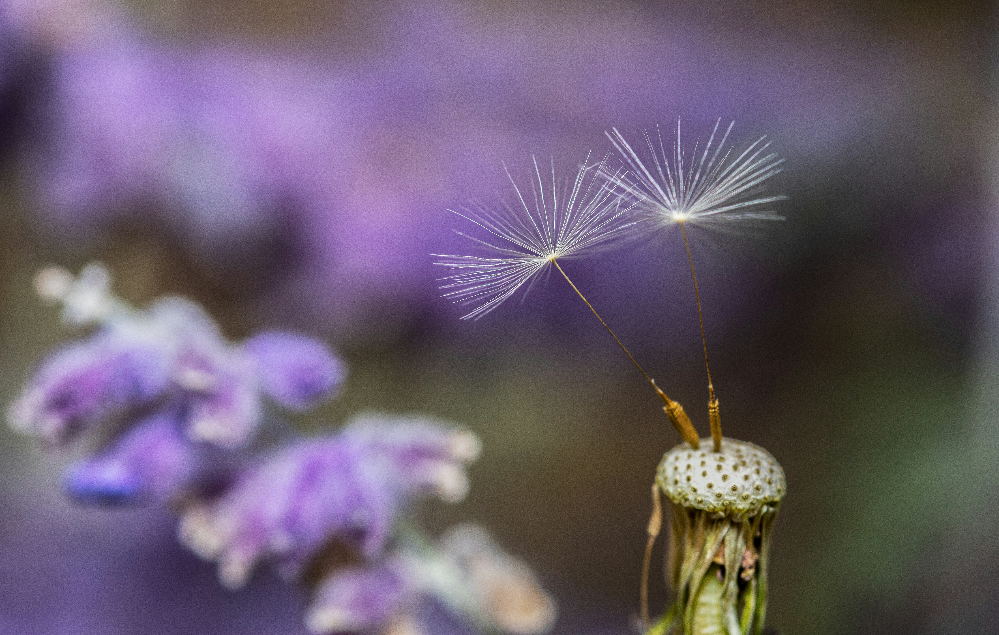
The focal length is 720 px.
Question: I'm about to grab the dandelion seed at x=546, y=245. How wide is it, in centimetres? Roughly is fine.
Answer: Looks like 1 centimeter.

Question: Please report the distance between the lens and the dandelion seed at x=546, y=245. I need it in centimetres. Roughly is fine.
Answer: Approximately 4 centimeters.

